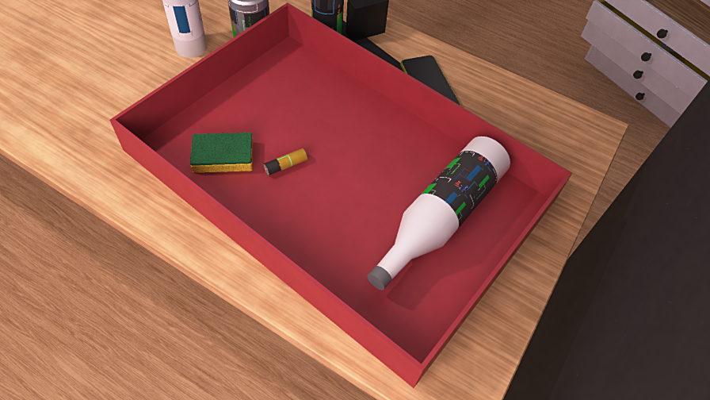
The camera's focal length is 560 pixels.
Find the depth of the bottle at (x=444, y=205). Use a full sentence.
The distance between the lens and the bottle at (x=444, y=205) is 806 millimeters.

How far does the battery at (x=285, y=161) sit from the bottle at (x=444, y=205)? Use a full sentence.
Going straight from the bottle at (x=444, y=205) to the battery at (x=285, y=161) covers 271 millimeters.

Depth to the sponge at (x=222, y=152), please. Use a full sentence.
The z-distance from the camera to the sponge at (x=222, y=152) is 899 millimeters.

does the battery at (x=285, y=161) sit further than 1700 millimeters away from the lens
No.

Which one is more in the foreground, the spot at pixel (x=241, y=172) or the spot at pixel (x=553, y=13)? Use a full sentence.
Comparing how far the spot at pixel (x=241, y=172) and the spot at pixel (x=553, y=13) are from the camera, the nearer is the spot at pixel (x=241, y=172).

